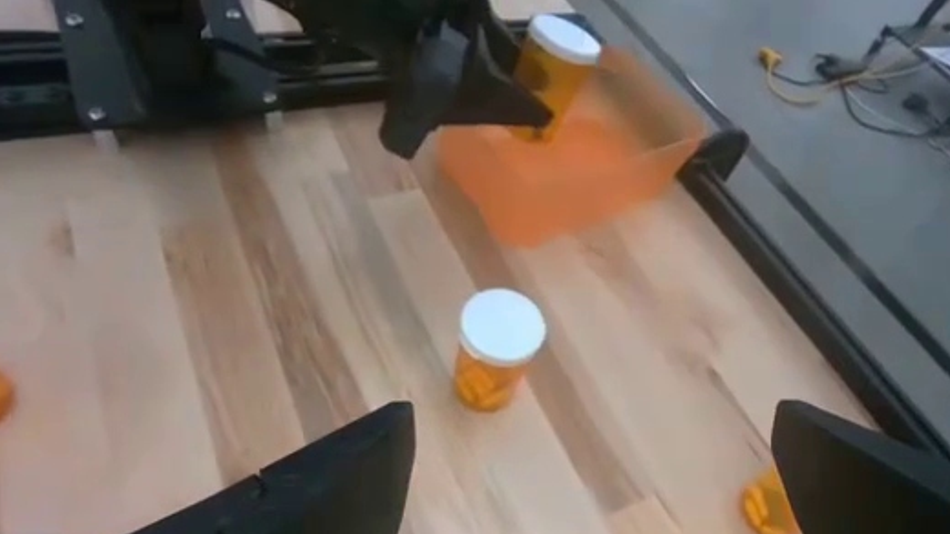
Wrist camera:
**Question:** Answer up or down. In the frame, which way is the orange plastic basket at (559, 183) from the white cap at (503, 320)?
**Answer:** Up.

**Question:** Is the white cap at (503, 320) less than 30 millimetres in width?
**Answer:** Nope.

